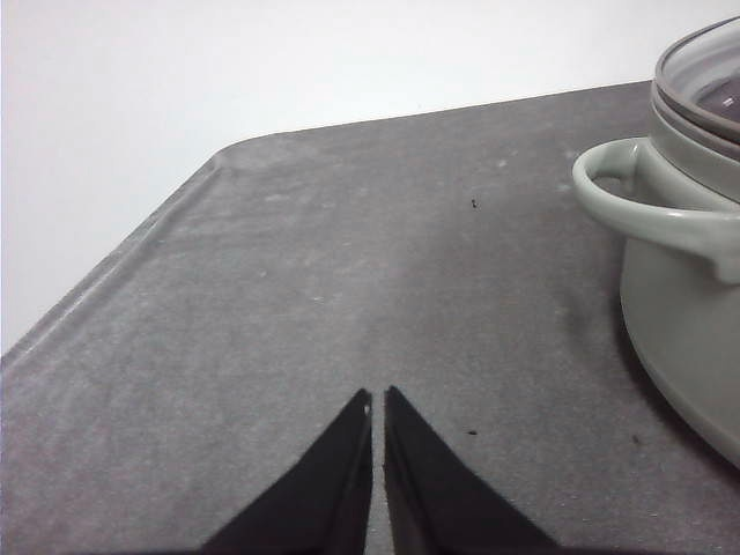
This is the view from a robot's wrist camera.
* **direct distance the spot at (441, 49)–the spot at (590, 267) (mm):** 427
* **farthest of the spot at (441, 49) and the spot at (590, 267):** spot at (441, 49)
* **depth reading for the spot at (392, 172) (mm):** 573
